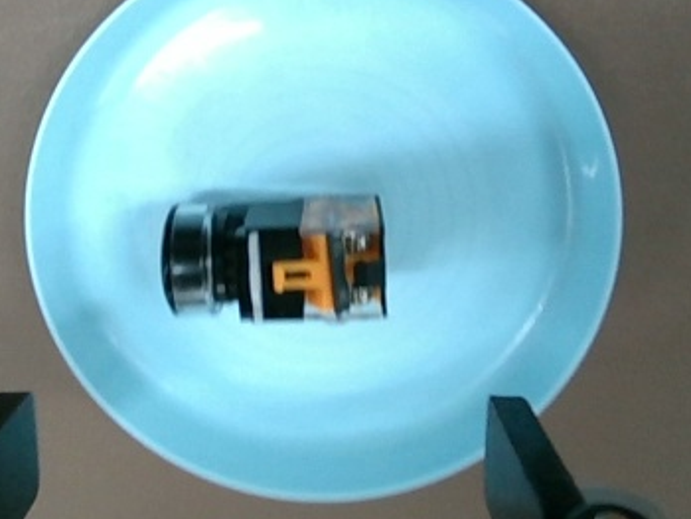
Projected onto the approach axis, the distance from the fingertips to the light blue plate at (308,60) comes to 8.3 centimetres.
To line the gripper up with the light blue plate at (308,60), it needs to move 1.0 centimetres to the right.
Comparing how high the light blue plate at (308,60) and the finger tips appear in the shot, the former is higher.
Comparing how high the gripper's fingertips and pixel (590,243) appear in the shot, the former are lower.
